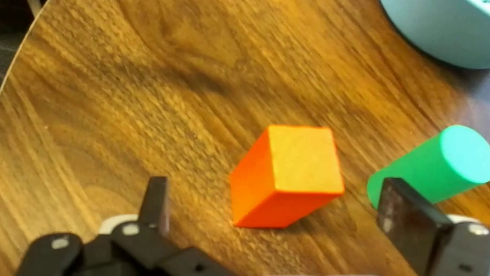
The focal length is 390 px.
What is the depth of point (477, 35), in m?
0.241
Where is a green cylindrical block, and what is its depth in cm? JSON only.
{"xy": [451, 164], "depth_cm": 17.7}
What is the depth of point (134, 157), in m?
0.211
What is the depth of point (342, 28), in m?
0.285
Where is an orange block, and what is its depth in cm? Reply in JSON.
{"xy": [285, 178], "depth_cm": 15.6}
